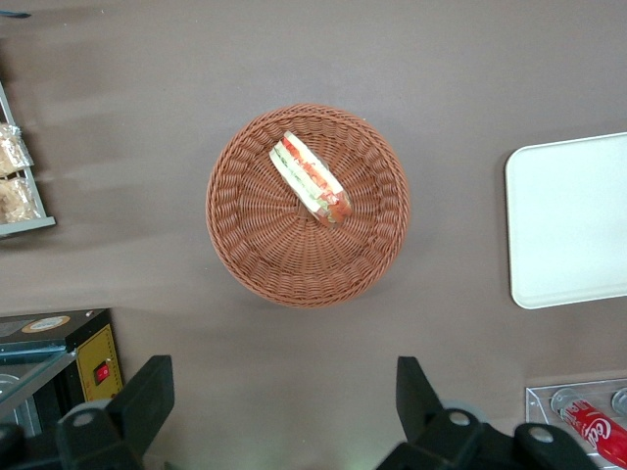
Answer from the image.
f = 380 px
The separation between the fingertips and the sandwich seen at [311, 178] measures 347 mm.
